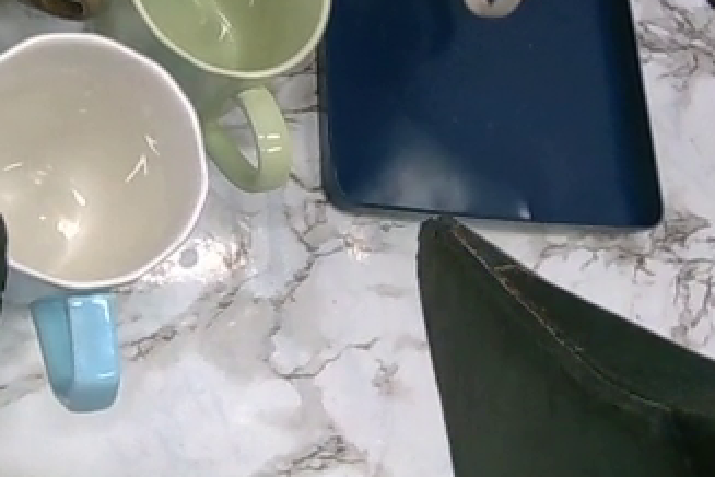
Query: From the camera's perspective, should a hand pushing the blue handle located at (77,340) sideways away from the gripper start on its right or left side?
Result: right
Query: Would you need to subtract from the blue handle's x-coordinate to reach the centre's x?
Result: no
